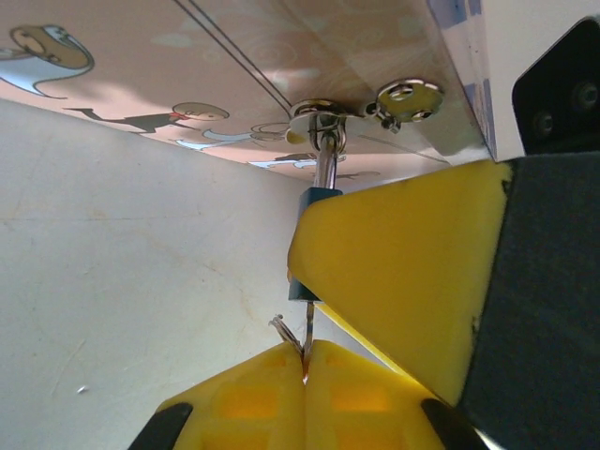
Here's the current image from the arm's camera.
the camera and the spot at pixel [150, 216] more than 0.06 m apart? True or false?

True.

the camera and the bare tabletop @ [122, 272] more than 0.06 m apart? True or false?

True.

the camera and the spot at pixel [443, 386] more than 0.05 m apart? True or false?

True.

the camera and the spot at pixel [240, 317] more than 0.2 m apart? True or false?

False.

